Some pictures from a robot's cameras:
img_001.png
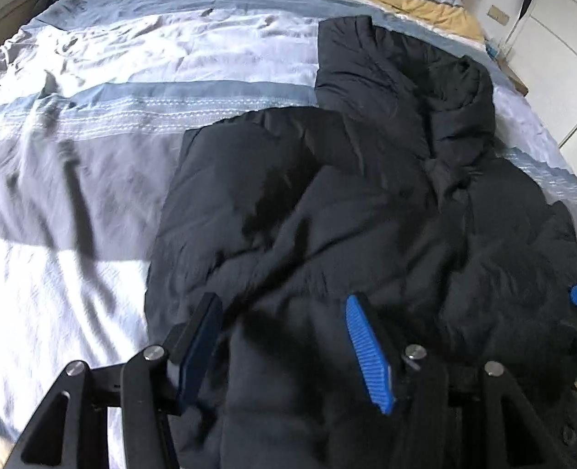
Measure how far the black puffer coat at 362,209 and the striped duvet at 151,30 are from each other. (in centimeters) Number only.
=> 55.3
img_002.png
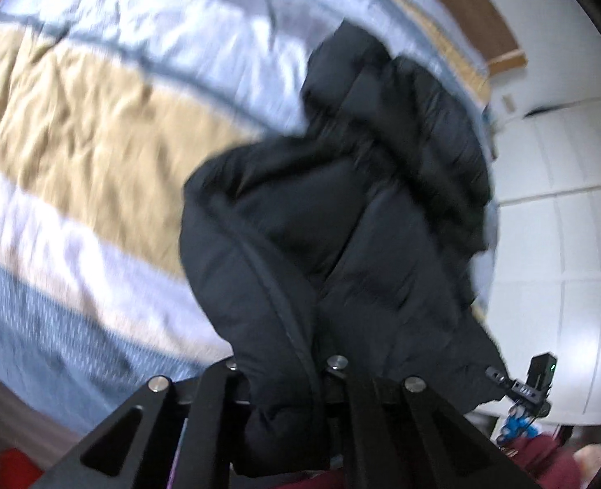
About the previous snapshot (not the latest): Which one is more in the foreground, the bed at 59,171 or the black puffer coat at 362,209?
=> black puffer coat
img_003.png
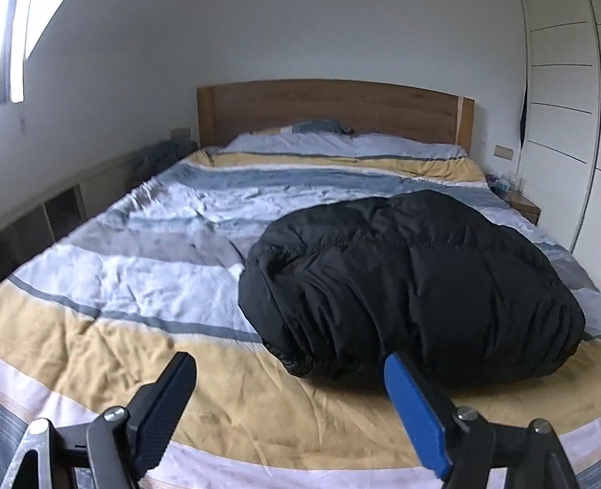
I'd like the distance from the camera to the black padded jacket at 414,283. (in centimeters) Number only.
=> 33.4
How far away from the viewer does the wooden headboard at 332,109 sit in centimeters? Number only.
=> 170.5
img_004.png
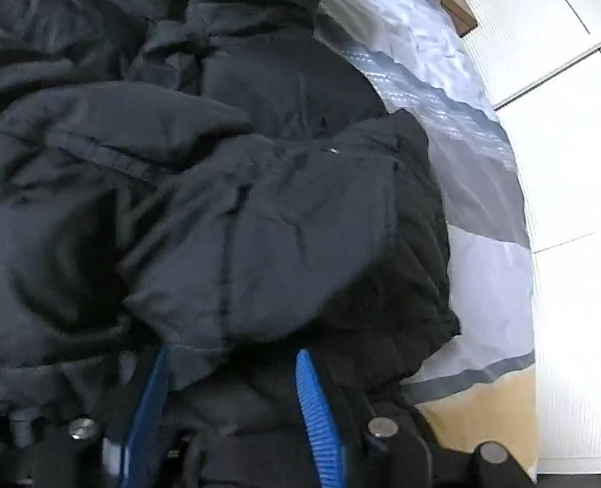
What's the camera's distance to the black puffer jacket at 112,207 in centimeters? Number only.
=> 14.6
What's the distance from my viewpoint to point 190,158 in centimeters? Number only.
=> 16.8
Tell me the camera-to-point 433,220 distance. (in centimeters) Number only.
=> 30.2
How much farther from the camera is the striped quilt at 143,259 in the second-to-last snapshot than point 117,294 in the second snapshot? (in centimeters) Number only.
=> 42.9
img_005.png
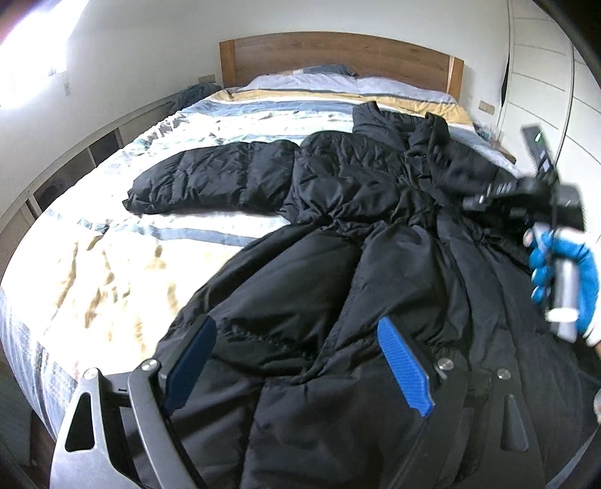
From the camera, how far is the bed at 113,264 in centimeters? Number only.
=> 27.5
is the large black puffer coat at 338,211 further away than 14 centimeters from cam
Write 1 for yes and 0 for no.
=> 1
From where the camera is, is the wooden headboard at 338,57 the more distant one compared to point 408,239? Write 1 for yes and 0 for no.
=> 1
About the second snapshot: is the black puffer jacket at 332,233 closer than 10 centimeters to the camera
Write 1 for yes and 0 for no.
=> 0
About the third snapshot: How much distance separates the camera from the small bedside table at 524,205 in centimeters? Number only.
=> 144.5
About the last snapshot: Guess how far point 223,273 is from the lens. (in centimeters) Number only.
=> 20.6
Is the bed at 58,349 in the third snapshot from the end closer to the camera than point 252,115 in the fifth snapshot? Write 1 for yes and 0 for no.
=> 1
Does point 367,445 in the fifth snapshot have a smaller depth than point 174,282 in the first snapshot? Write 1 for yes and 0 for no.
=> 1
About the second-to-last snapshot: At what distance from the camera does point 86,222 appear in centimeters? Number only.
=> 13.6
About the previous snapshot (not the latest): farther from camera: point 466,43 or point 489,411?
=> point 466,43
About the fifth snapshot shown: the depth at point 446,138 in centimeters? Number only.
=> 46.4
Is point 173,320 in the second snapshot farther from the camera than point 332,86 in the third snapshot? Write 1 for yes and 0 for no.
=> 0
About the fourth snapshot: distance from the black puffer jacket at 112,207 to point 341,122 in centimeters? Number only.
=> 22.0
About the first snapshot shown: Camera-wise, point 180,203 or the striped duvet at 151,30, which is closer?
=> point 180,203
